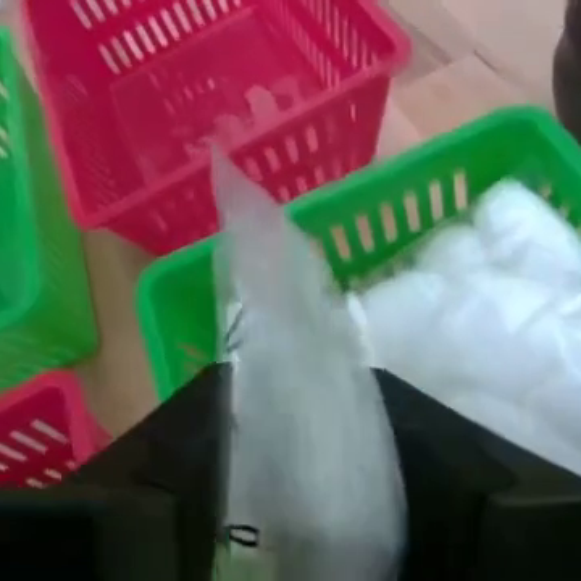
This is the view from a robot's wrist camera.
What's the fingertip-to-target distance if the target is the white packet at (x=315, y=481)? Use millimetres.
36 mm
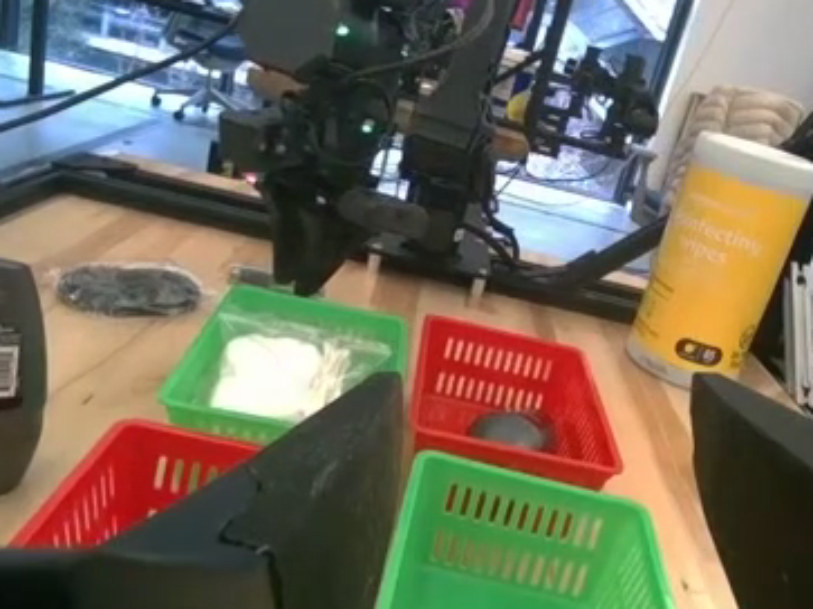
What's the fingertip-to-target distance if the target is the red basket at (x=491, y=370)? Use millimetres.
402 mm
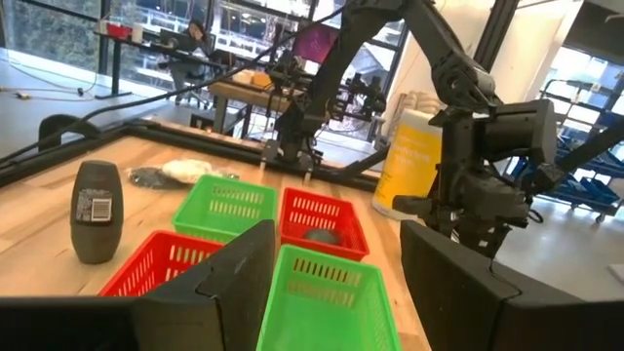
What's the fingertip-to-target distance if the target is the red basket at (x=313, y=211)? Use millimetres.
407 mm
